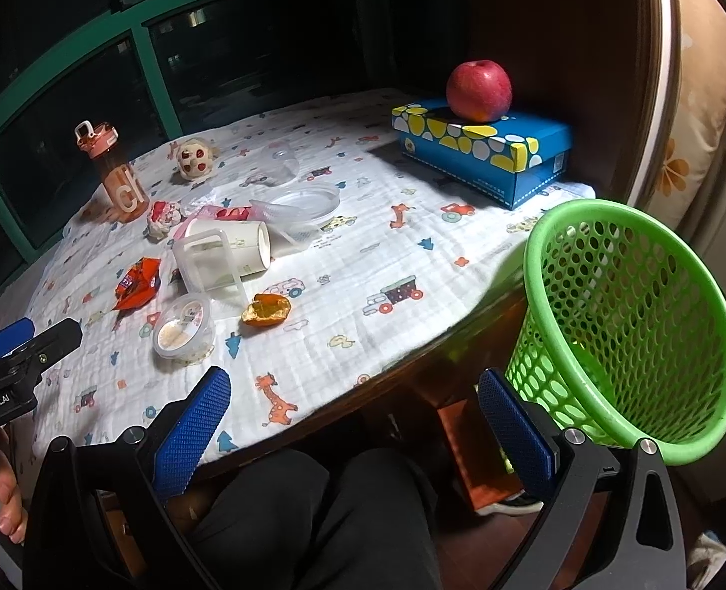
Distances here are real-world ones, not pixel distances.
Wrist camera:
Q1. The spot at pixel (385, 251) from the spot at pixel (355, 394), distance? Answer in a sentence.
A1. A straight line from the spot at pixel (385, 251) to the spot at pixel (355, 394) would be 6.0 inches long.

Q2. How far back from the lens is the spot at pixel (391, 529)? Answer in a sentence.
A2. The estimated depth of the spot at pixel (391, 529) from the camera is 8.9 inches.

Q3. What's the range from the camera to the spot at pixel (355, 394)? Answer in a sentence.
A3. Looking through the camera, the spot at pixel (355, 394) is about 9.1 inches away.

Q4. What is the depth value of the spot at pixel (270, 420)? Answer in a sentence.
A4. Looking through the camera, the spot at pixel (270, 420) is about 8.3 inches away.

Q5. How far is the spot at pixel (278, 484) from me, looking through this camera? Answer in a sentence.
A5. From the lens, the spot at pixel (278, 484) is about 11.3 inches away.

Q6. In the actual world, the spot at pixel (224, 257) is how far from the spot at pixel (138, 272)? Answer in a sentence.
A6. Going straight from the spot at pixel (224, 257) to the spot at pixel (138, 272) covers 6.4 inches.

